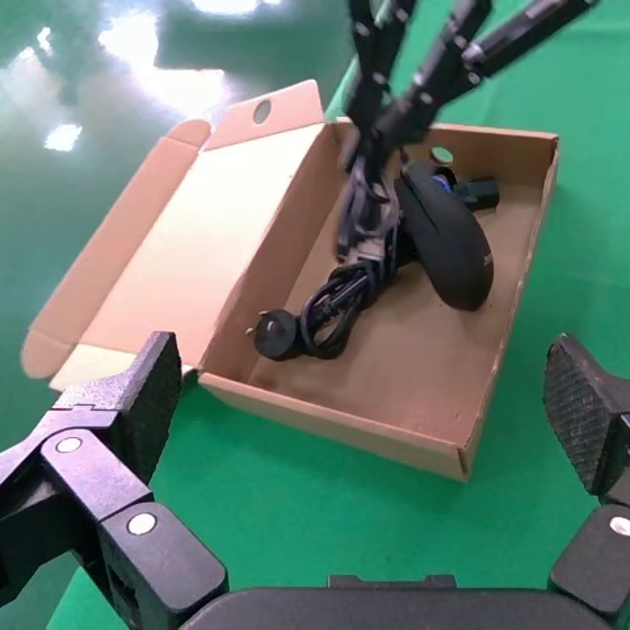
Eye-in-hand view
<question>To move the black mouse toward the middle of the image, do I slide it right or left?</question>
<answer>Left</answer>
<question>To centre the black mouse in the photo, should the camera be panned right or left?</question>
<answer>Right</answer>
